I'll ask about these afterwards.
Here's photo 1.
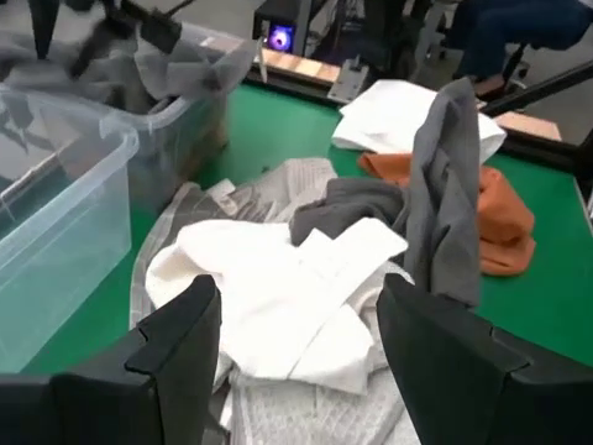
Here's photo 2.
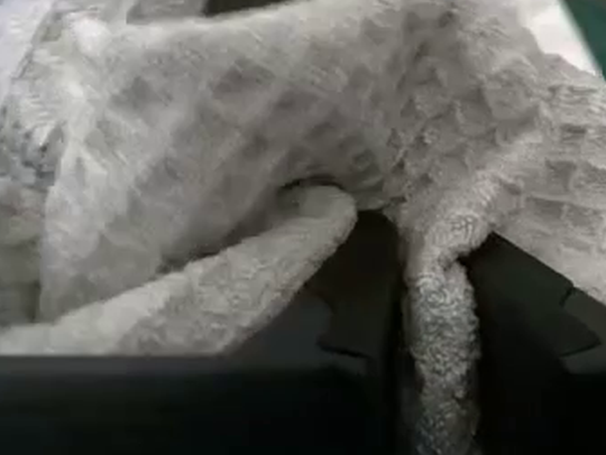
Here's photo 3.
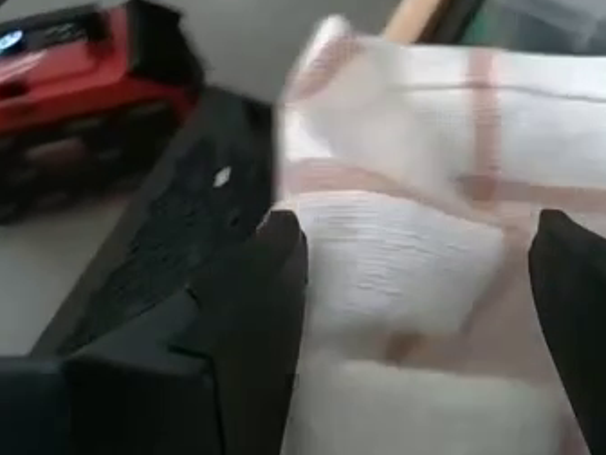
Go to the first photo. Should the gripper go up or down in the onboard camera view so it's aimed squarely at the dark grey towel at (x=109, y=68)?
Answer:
up
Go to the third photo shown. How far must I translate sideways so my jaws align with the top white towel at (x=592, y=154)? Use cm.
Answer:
4.7 to the right
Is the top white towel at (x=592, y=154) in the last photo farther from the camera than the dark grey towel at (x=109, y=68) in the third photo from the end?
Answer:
no
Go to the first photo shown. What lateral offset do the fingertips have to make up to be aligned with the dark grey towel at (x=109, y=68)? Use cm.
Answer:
18.2 to the left
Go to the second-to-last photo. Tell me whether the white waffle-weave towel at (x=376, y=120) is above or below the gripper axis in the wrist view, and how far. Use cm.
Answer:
2.7 up
